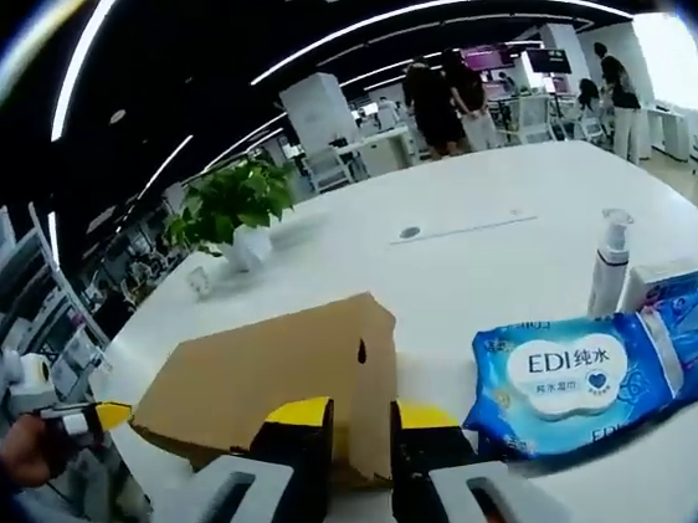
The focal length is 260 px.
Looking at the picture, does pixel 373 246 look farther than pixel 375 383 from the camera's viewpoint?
Yes

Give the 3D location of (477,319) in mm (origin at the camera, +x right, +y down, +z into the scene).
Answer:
(143, 64, 262)

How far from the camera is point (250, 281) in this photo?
0.644 meters

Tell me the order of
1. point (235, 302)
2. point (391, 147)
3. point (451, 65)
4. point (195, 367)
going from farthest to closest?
point (391, 147)
point (451, 65)
point (235, 302)
point (195, 367)

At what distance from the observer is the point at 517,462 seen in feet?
0.398

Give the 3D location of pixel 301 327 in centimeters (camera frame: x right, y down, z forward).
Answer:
(-4.1, 5.6, 21.7)

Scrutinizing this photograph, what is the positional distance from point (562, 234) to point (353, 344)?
0.363 m

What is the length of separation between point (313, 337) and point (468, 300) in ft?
0.650

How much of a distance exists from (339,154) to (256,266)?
2.813 m

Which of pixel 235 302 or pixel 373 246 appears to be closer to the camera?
pixel 373 246

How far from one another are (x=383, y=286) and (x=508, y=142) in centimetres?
269.6

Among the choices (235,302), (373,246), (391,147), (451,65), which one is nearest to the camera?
(373,246)

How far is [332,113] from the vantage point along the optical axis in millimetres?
4784

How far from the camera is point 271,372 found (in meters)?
0.183

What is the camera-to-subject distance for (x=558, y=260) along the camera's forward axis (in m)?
0.269

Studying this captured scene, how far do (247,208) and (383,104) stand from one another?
5377mm

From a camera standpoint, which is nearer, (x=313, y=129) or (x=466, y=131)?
(x=466, y=131)

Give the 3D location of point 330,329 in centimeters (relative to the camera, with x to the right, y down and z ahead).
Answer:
(-1.4, 5.3, 20.0)

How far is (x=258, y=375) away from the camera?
18.5 centimetres

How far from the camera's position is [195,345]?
0.273 meters

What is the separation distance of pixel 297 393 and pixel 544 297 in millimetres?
275

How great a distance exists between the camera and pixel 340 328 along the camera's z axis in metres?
0.198

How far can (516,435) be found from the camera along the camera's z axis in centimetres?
11.9
